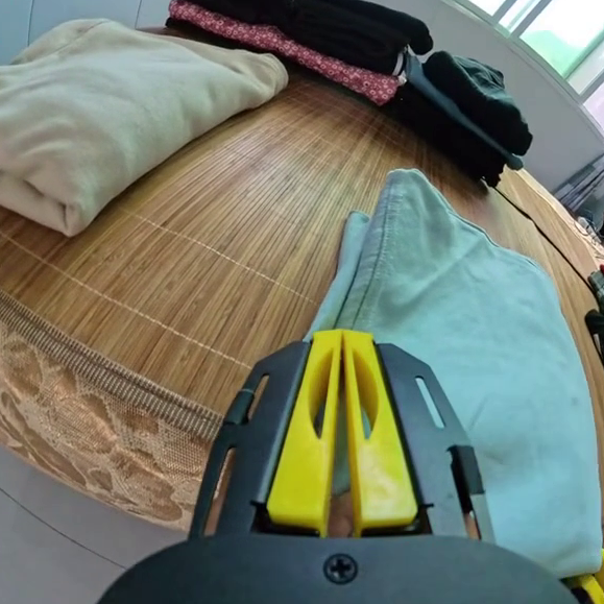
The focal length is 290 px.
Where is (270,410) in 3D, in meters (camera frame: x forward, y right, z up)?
(0.083, -0.010, -0.031)

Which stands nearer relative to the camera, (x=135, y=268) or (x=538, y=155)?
(x=135, y=268)

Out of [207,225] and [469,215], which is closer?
[207,225]

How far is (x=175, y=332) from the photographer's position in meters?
0.177

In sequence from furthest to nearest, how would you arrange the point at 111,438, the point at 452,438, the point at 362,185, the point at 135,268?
the point at 362,185
the point at 135,268
the point at 111,438
the point at 452,438

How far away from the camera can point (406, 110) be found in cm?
59.3

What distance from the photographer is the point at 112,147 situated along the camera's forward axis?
17.1cm

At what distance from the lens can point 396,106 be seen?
1.954 feet

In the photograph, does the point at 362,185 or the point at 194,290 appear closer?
the point at 194,290

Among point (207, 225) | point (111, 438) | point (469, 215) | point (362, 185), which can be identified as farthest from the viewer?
point (469, 215)

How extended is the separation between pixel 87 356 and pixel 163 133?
18.2 centimetres

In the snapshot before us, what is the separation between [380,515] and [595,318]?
86.0 cm

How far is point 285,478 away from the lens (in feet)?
0.210

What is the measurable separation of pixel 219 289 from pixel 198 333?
3.8cm

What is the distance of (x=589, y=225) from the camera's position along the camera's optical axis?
4.697 ft

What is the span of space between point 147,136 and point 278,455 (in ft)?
0.796

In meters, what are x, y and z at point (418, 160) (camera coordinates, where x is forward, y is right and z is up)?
(0.527, 0.223, 0.289)

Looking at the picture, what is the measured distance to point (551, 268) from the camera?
22.28 inches

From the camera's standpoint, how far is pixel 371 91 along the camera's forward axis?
0.572 meters

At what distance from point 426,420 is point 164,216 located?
0.775 ft

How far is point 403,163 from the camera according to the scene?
0.480 meters

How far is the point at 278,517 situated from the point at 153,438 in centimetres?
13.2

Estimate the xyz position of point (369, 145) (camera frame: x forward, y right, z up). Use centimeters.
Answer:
(46.5, 10.8, 27.1)
